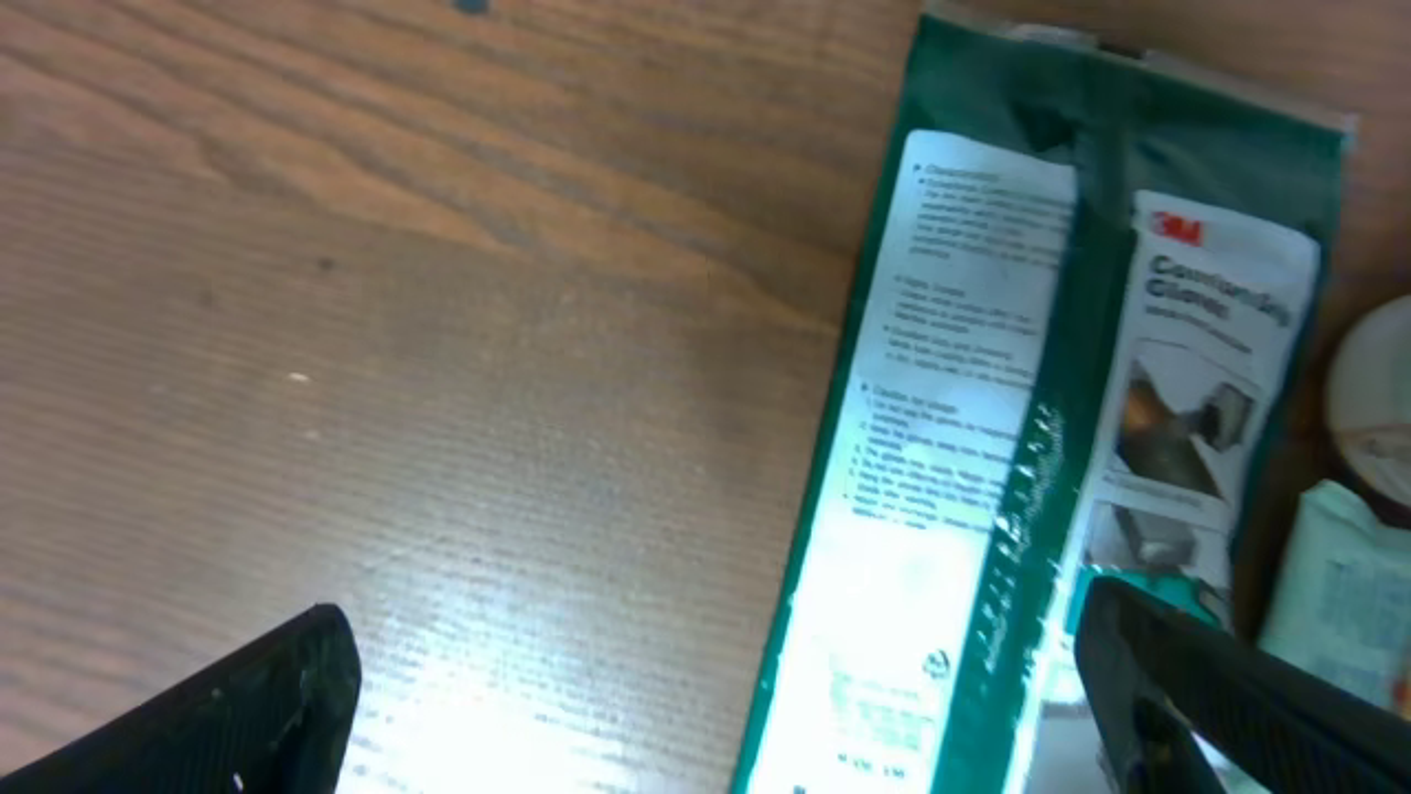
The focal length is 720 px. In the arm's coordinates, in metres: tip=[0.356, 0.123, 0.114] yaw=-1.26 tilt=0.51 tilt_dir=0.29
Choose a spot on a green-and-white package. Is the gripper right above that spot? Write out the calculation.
Green-and-white package: pixel (1094, 263)
Going straight down, the gripper lands at: (694, 544)
Gap right in the image ~ 0.114 m
Gap up in the image ~ 0.083 m
Image right, in the arm's axes = (cos(yaw), sin(yaw)) = (cos(-1.26), sin(-1.26)) = (0.306, -0.952)
Image up, in the arm's axes = (-sin(yaw), cos(yaw)) = (0.952, 0.306)
Move = gap right * image right + gap up * image up = 0.114 * (0.306, -0.952) + 0.083 * (0.952, 0.306) = (0.114, -0.083) m
Goal = tip + move = (0.356, 0.123) + (0.114, -0.083) = (0.470, 0.040) m
Length of the move = sqrt(0.114**2 + (-0.083)**2) = 0.141 m
Lined up (within 0.02 m)? 0.141 >= 0.02, so no
